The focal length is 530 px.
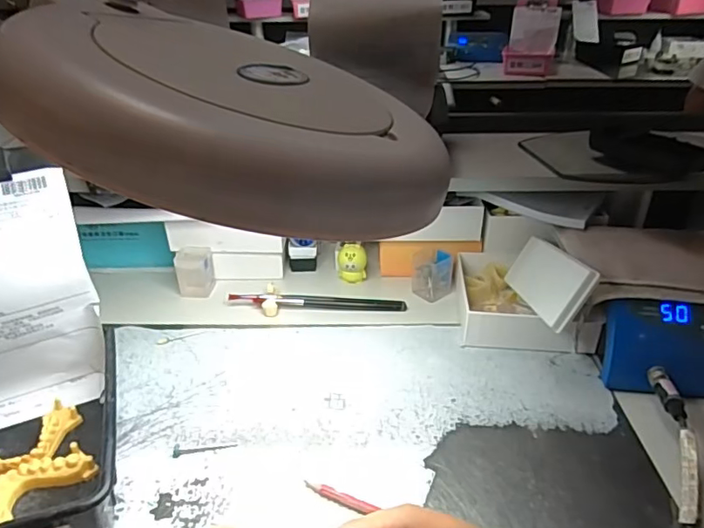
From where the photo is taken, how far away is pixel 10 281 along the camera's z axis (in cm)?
39.9

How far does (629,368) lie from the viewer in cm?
45.3

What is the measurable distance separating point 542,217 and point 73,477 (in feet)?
1.62

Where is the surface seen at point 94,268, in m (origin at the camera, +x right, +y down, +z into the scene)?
(-0.315, 0.006, 0.645)

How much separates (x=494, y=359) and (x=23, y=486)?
0.40 metres

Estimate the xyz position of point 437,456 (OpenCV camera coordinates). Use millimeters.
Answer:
(66, 148, 404)

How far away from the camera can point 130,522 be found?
0.36m

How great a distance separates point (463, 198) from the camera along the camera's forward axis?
2.044 ft

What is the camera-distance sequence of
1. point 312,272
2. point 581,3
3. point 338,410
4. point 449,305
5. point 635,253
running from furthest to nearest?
point 581,3 → point 312,272 → point 449,305 → point 635,253 → point 338,410

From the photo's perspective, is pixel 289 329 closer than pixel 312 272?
Yes

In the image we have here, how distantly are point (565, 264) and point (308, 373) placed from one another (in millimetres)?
255

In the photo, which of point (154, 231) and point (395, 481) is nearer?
point (395, 481)

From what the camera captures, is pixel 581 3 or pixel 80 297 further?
pixel 581 3

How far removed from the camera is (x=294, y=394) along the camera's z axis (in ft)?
1.52

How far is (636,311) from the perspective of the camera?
1.488ft

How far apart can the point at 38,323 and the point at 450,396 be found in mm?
344

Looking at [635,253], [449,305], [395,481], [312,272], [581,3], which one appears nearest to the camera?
[395,481]

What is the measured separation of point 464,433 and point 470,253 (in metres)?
0.24

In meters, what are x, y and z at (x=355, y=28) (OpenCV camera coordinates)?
(0.003, -0.265, 0.593)

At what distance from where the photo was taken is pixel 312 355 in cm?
50.9

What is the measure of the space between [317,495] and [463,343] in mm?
214

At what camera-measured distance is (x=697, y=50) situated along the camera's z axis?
1.91 m

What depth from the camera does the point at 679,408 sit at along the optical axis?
41.6cm
